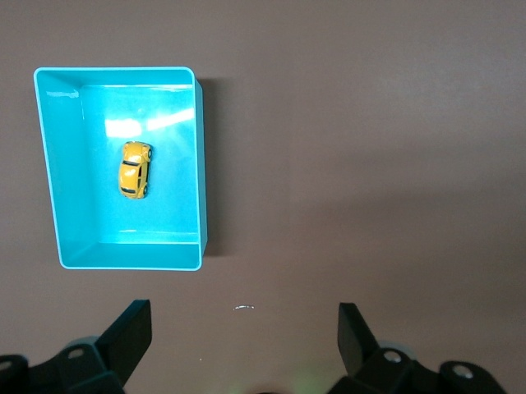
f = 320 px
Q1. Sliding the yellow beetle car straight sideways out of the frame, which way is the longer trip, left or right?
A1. Right.

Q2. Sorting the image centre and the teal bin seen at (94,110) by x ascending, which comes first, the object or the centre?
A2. The object.

